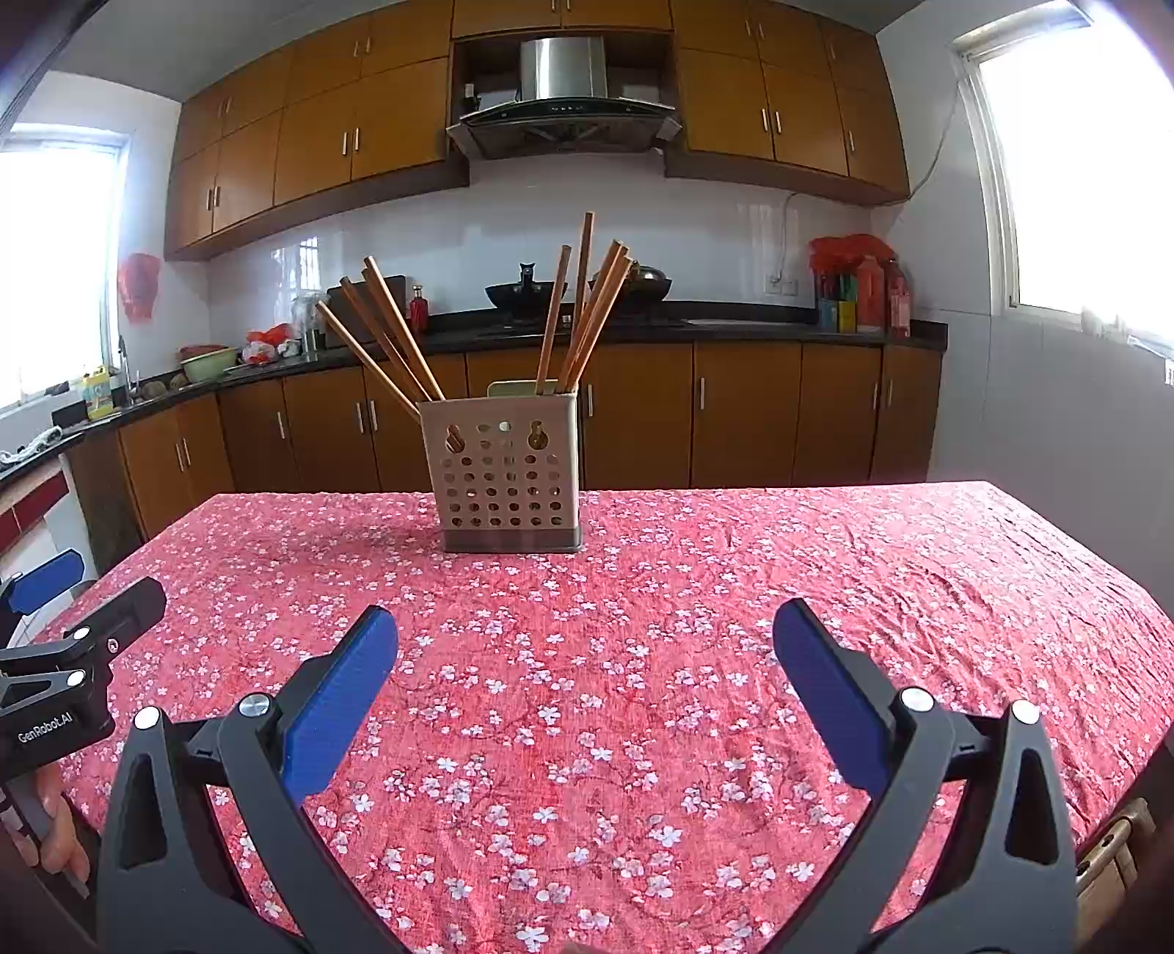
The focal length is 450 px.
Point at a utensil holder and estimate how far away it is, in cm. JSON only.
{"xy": [507, 492], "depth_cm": 38.6}
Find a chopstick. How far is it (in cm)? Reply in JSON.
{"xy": [360, 352], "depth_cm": 33.2}
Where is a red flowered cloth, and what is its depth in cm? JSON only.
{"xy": [588, 750], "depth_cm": 20.7}
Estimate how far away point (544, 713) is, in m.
0.23
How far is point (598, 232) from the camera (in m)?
1.81
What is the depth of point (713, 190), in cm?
174.8
